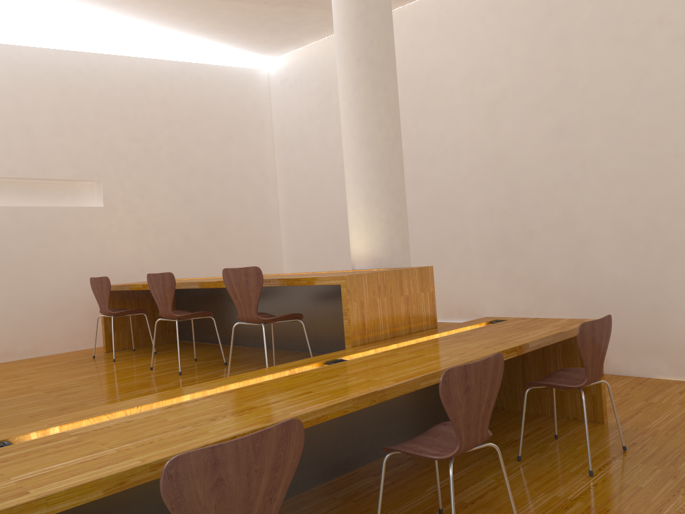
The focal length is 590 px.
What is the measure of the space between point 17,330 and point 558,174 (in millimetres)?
4902

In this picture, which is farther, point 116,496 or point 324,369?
point 324,369

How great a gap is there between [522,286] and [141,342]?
3533 mm

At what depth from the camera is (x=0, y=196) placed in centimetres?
548

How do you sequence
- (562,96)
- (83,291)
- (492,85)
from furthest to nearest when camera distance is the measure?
(83,291), (492,85), (562,96)

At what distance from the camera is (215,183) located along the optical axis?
6859 millimetres

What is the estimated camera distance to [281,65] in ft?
24.0

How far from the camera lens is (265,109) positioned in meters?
7.42

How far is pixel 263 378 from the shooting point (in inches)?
98.6

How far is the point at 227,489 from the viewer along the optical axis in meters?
1.32

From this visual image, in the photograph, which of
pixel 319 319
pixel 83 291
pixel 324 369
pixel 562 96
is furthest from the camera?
pixel 83 291

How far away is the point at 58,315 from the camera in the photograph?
557 cm

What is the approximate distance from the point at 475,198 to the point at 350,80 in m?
1.91

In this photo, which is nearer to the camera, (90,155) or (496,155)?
(496,155)

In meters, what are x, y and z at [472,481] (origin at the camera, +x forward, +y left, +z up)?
(2.75, -0.60, -1.04)

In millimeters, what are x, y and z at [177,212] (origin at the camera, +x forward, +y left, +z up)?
(6498, 1806, 487)

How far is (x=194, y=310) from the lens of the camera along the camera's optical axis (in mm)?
5617

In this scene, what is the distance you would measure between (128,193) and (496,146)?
369 cm

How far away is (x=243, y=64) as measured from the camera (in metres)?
7.38

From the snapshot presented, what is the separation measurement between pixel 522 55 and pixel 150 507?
14.7 feet

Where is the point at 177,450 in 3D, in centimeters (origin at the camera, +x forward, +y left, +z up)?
(157, 44, -51)

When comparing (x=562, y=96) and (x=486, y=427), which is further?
(x=562, y=96)

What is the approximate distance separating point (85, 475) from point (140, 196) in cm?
514
